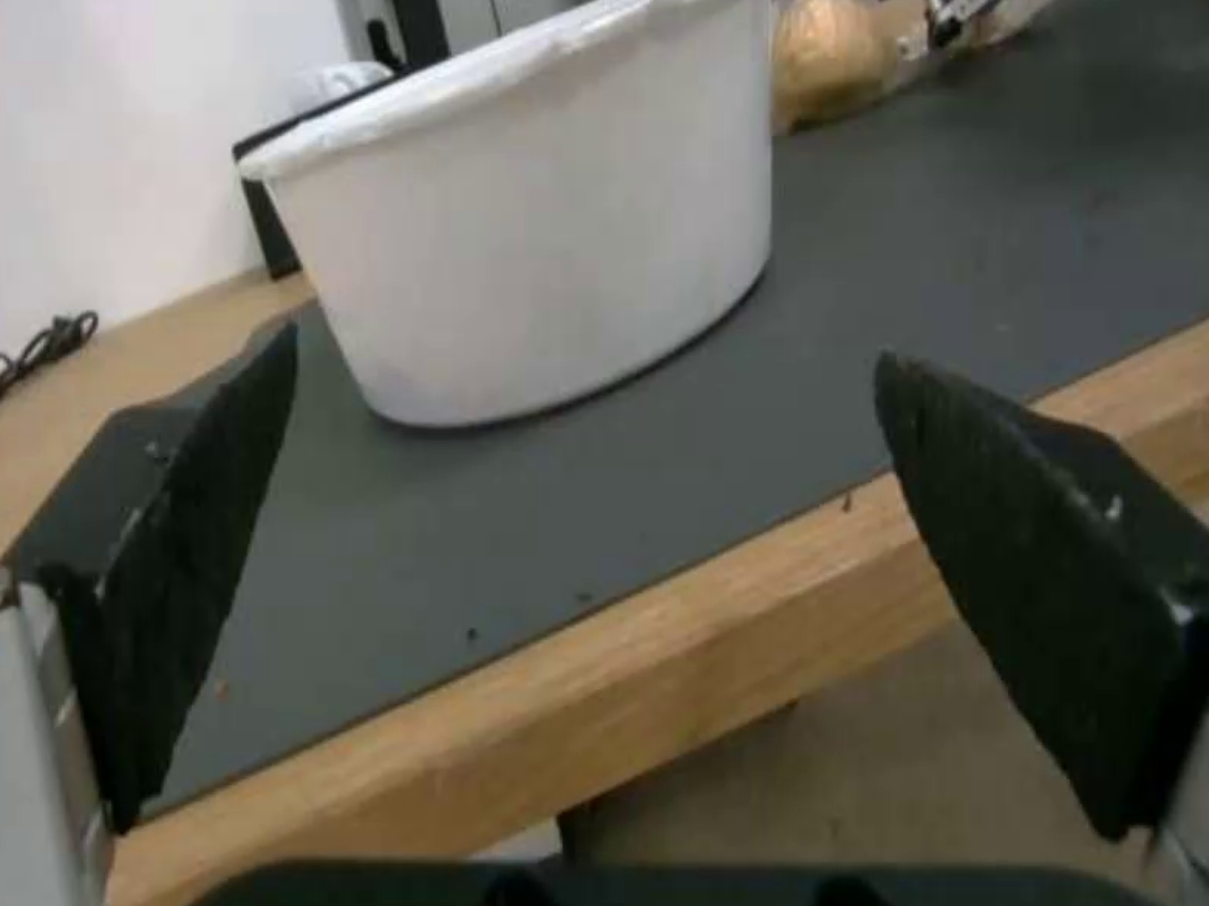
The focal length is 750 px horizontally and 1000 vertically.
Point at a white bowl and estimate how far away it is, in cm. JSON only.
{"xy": [534, 214], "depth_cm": 23.2}
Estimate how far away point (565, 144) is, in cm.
22.5
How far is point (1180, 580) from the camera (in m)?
0.073
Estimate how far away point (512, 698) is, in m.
0.169
